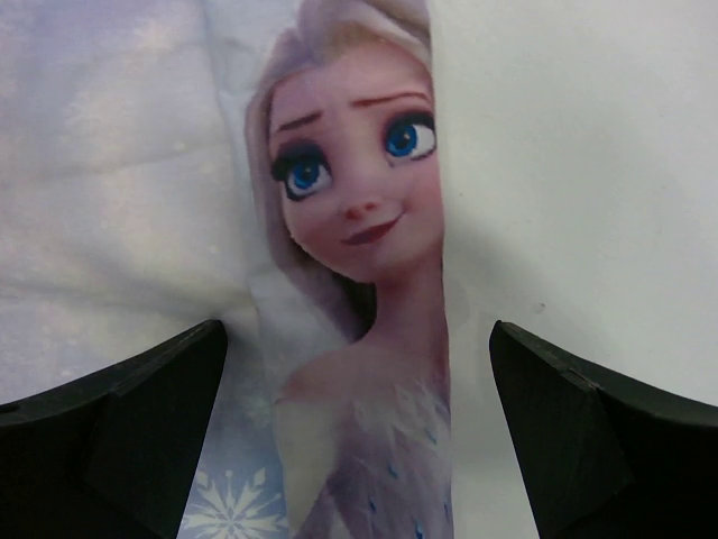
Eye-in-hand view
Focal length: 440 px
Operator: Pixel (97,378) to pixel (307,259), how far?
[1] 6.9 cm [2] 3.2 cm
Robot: [1] 6.9 cm
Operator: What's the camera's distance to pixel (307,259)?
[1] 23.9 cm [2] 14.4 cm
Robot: [2] 14.4 cm
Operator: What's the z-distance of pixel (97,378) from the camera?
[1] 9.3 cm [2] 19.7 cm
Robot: [1] 9.3 cm
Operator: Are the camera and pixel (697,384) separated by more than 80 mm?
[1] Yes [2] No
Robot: [1] Yes
